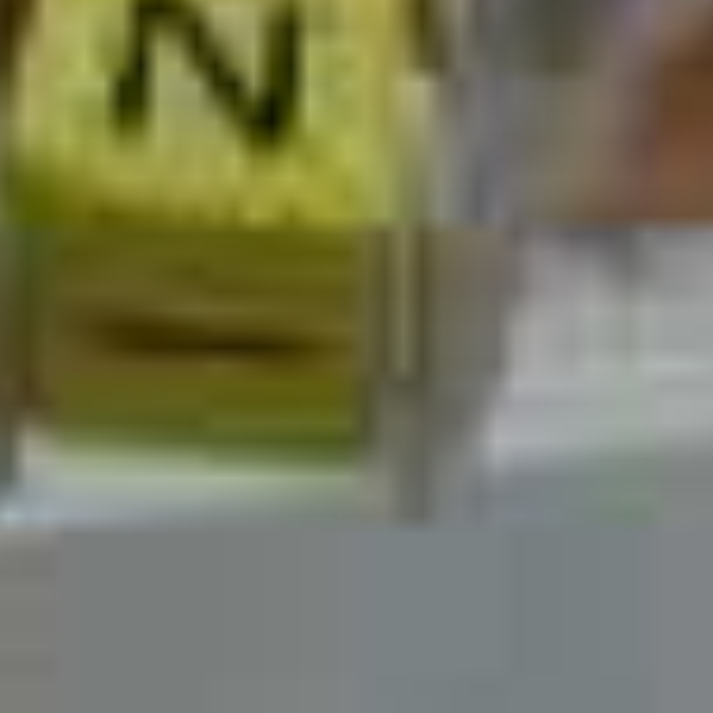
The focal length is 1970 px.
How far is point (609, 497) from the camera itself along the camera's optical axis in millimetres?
267

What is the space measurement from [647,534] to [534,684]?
2.6 centimetres

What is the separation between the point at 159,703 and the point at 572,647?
5.8 centimetres

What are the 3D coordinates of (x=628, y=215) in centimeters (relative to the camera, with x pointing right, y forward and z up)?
(4.1, 30.5, 2.1)

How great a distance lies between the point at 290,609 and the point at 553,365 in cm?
5.3

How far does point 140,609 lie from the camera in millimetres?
255

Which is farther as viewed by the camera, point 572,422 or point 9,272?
point 572,422

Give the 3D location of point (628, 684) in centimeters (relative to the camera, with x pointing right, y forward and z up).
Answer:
(3.8, 27.7, -4.6)

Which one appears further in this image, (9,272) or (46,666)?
(46,666)

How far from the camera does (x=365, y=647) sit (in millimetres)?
264

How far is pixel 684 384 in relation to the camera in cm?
28.1

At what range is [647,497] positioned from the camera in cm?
26.8

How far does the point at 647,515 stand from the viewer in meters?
0.268

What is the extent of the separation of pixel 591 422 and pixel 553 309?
2.7 centimetres

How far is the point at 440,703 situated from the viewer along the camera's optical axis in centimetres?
27.0

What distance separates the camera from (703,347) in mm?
287
